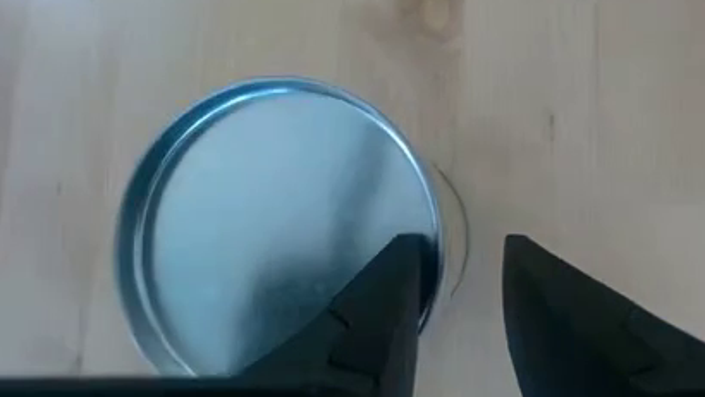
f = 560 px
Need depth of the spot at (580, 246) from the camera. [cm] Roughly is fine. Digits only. 19
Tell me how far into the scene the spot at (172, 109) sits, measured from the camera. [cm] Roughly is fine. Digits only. 24
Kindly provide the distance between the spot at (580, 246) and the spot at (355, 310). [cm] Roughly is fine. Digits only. 14
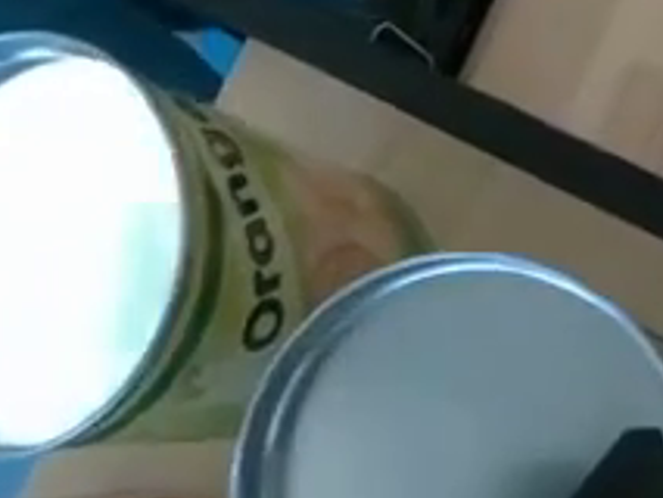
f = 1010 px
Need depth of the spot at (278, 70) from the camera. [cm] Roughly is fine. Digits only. 28
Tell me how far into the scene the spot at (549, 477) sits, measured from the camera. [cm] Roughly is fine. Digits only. 12
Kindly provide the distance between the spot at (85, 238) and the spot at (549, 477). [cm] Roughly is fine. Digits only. 9
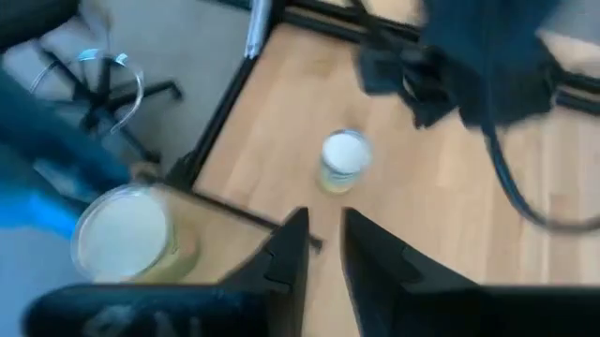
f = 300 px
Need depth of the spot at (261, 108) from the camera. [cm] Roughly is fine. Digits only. 56
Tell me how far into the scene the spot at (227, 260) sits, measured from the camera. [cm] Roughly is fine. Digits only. 31
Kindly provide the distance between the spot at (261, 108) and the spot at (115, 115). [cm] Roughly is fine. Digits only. 120
